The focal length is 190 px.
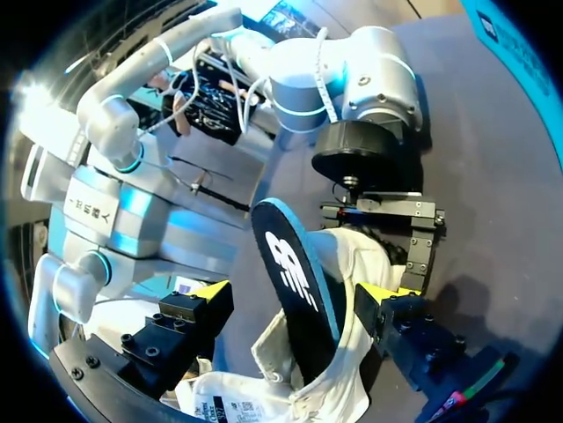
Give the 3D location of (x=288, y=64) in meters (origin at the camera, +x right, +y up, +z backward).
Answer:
(-0.008, 0.191, -0.175)

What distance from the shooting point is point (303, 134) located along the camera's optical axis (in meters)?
0.418

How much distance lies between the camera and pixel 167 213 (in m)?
0.578

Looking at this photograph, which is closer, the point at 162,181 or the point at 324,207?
the point at 324,207

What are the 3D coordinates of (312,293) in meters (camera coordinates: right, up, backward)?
(0.011, -0.047, -0.105)

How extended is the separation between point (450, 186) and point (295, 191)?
10.77 inches

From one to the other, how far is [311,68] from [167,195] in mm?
635

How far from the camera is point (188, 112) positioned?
876 millimetres

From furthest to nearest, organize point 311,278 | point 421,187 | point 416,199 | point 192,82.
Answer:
point 192,82
point 421,187
point 416,199
point 311,278

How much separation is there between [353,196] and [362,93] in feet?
0.357

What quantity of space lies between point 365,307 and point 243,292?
13.94 inches

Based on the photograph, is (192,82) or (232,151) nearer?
(192,82)

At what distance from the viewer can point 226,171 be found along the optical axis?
2218 millimetres

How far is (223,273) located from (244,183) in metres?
1.796

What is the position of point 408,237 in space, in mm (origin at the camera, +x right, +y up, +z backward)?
(124, -22, -173)

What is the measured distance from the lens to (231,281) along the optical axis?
0.444 metres

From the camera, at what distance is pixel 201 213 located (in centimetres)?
71.8

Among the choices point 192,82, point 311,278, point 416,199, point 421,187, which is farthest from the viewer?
point 192,82

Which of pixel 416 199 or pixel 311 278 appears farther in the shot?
pixel 416 199

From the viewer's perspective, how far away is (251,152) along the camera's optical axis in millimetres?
1195

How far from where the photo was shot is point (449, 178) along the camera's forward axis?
149 mm

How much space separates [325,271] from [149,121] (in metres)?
2.742

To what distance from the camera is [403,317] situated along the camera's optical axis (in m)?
0.062
